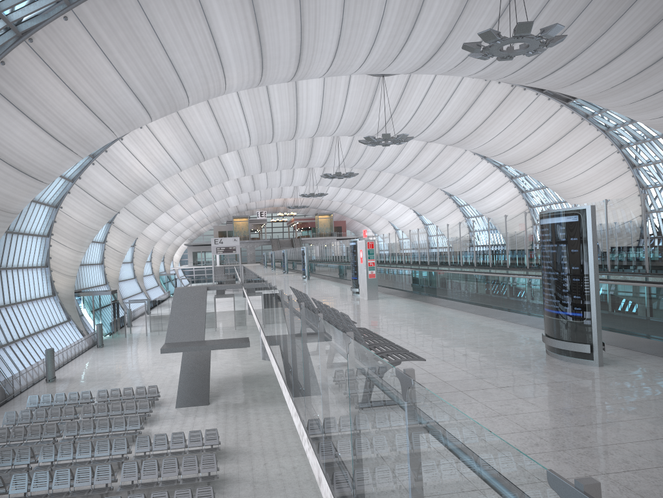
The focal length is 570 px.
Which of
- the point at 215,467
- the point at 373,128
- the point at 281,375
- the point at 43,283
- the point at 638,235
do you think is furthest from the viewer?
the point at 373,128

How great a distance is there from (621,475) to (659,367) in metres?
3.50

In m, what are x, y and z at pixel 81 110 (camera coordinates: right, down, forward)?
(-11.24, -6.21, 25.79)

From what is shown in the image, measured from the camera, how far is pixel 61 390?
1170 inches

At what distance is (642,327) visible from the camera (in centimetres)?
752

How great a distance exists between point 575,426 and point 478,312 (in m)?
7.81

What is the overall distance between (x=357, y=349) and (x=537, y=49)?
78.1 feet

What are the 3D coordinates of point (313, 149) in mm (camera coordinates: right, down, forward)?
(-1962, -10953, 63279)

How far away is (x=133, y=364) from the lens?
36269mm

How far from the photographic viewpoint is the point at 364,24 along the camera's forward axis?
2742 centimetres

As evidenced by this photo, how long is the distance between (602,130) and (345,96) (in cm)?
2111

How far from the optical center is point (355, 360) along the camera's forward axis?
2673mm

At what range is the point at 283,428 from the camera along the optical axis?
21443 millimetres

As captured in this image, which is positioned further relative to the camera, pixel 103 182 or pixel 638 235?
pixel 103 182

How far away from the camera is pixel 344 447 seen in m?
3.07

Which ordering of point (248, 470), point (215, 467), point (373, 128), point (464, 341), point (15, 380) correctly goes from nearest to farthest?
point (464, 341), point (215, 467), point (248, 470), point (15, 380), point (373, 128)

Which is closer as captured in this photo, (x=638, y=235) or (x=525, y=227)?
(x=638, y=235)

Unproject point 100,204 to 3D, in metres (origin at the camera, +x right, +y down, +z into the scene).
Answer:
(-17.65, -3.39, 43.90)

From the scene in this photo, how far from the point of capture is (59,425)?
23.2 metres

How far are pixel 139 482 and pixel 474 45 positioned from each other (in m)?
19.5

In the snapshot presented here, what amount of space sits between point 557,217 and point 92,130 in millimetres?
25389

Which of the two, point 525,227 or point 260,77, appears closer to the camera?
point 525,227

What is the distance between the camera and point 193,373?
91.4 feet
